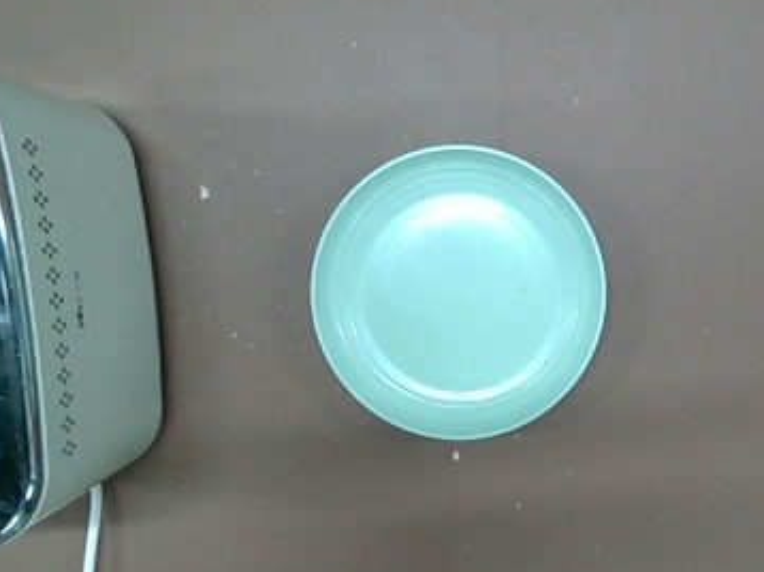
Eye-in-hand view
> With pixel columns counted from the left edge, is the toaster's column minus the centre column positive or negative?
Negative
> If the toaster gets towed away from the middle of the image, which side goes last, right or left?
Right
